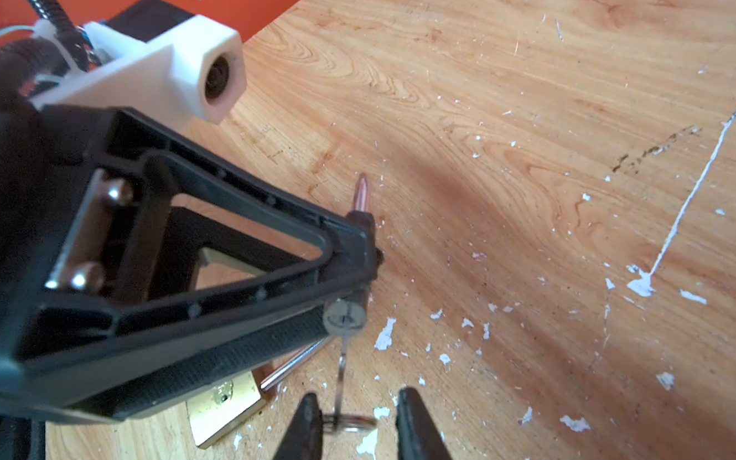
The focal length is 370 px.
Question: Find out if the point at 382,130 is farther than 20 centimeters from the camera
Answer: Yes

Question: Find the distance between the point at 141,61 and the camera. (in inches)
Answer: The distance from the camera to the point at 141,61 is 5.0 inches.

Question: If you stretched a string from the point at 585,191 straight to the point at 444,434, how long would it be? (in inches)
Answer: Straight-line distance, the point at 585,191 to the point at 444,434: 6.3 inches.

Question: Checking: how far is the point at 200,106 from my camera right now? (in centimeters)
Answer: From the lens, the point at 200,106 is about 14.9 centimeters away.

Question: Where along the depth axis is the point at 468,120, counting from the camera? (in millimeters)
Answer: The camera is separated from the point at 468,120 by 305 millimeters.

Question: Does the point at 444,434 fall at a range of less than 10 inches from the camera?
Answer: Yes

